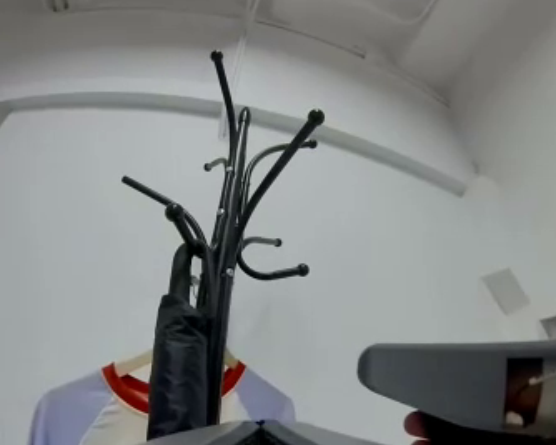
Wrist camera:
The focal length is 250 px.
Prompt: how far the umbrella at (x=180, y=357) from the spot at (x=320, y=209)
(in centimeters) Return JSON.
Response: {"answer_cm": 77.0}

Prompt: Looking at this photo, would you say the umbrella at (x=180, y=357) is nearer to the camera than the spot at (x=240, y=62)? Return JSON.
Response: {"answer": true}

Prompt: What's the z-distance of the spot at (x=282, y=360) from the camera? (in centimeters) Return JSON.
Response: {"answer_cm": 60.0}

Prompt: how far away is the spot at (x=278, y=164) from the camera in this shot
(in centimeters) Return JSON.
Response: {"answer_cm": 36.0}

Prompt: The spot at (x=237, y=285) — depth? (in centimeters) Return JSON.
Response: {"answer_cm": 68.6}

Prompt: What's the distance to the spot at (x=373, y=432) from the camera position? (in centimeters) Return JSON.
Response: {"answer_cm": 54.3}

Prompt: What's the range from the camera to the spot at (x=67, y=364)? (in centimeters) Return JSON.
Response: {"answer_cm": 43.8}

